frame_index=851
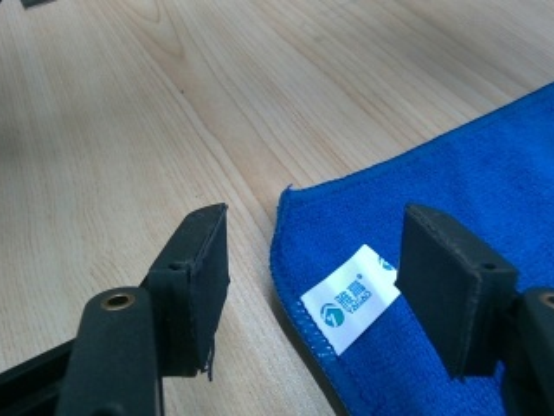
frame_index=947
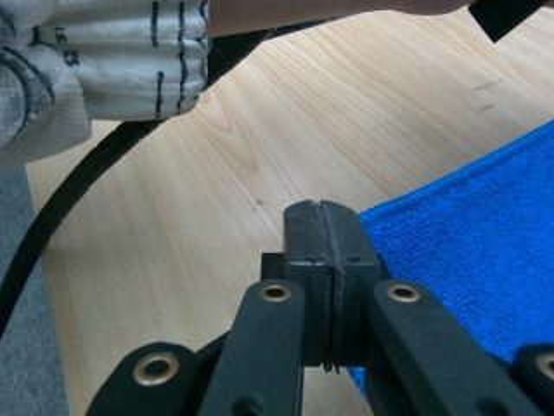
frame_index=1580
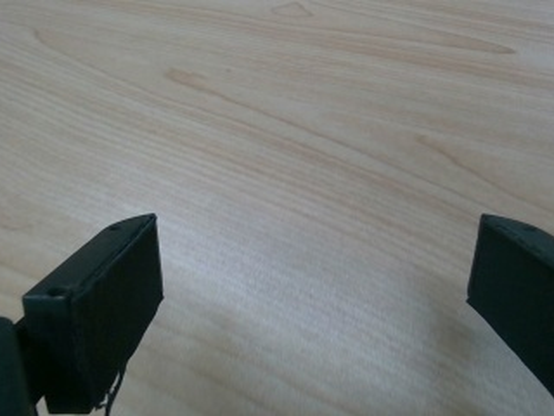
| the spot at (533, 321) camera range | 0.072m |
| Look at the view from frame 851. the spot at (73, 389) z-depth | 0.049m |
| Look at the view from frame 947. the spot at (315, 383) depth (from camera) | 0.157m |
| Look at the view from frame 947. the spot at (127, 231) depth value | 0.210m |
